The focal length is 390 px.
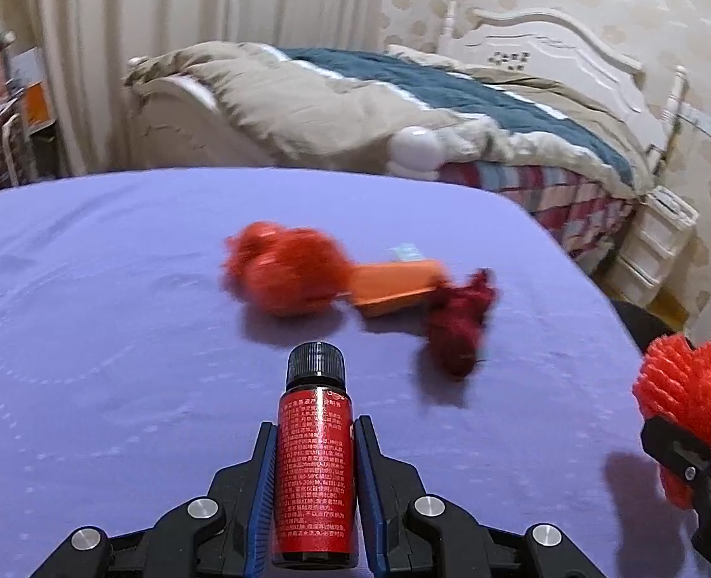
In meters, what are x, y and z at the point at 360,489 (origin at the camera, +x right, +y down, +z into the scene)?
(0.002, 0.051, 0.090)

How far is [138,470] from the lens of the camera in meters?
0.120

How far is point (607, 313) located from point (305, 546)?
28.7cm

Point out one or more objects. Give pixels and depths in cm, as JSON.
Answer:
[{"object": "purple table", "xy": [23, 367], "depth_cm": 14.1}, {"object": "small red bottle", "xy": [313, 475], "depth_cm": 9.2}]

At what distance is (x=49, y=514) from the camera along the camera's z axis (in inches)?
3.66

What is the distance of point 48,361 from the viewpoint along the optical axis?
14.8 centimetres

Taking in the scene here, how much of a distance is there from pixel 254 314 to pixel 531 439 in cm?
15.5

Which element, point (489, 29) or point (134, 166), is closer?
point (134, 166)

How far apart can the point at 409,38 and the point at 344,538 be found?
9.521 ft

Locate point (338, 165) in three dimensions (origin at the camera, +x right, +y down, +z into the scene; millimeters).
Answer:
(-18, -150, 456)

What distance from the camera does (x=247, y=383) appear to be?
0.164 m

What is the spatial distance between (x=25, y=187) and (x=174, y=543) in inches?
16.97

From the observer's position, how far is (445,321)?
18.0cm

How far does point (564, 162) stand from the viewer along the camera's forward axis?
0.773 m

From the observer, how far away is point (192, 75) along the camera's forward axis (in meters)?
0.818

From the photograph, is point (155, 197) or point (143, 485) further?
point (155, 197)

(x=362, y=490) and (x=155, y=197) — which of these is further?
(x=155, y=197)

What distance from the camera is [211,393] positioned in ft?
0.514
